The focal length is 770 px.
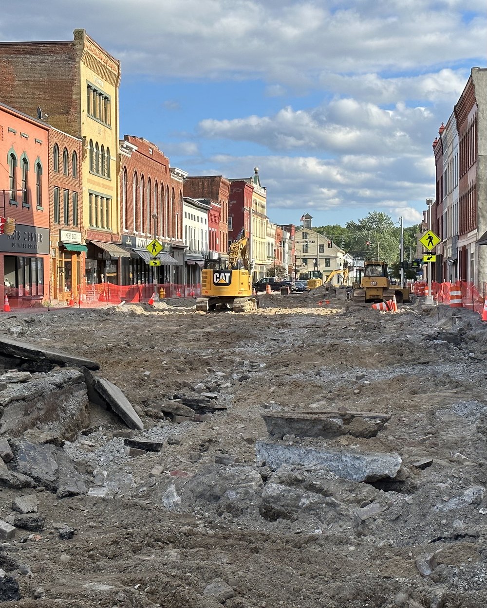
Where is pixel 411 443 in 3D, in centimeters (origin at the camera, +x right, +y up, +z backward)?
(201, -168, -926)

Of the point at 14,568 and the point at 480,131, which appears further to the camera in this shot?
the point at 480,131

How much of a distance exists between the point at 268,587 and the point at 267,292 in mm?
67958

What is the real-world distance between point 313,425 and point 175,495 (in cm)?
224

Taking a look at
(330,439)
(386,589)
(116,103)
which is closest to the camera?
(386,589)

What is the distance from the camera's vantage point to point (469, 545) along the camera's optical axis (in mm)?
5621

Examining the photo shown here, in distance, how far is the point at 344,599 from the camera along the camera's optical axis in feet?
16.5

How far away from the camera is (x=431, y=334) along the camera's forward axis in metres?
23.7

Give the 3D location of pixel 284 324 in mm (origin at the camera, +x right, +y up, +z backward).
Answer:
(1619, -795, -30359)

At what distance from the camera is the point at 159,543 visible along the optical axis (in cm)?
617

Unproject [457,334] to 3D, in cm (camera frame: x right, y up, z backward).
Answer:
(610, -88, -2198)

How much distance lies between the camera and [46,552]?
234 inches

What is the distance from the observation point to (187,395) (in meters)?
13.1

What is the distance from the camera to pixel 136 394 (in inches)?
497

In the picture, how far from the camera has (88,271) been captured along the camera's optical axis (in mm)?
46344

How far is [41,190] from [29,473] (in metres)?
33.5

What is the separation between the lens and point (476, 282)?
143 ft

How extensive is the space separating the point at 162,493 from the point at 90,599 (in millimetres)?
2395

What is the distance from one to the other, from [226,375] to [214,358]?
3.07m

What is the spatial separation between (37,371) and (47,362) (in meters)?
0.24

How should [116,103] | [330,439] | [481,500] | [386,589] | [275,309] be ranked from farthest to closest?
[116,103], [275,309], [330,439], [481,500], [386,589]

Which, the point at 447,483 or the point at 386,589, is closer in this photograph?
the point at 386,589

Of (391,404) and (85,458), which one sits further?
(391,404)
